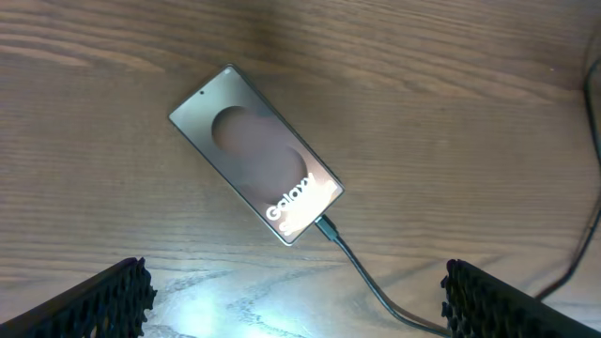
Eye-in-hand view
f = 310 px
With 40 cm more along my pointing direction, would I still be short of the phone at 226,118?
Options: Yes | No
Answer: No
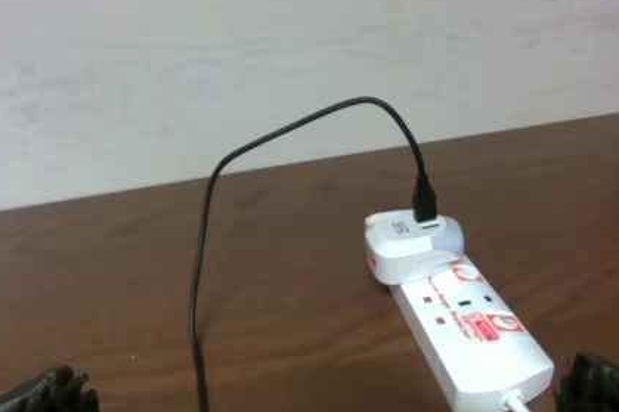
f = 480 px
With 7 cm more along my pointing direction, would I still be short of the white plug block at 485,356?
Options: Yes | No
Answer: Yes
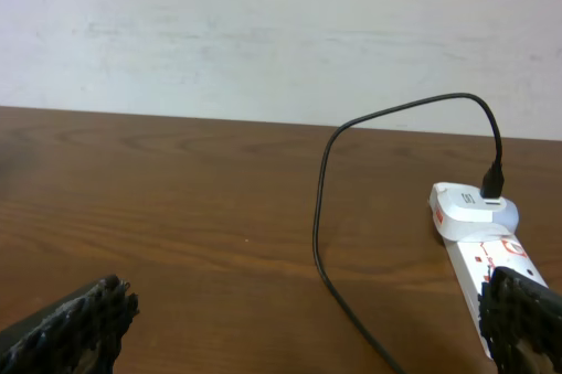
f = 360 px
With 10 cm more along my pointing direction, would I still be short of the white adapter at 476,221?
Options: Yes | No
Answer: Yes
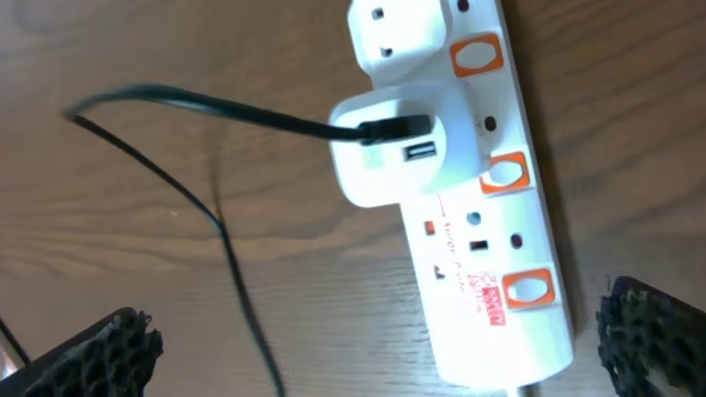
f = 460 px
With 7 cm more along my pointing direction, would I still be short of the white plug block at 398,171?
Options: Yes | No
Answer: Yes
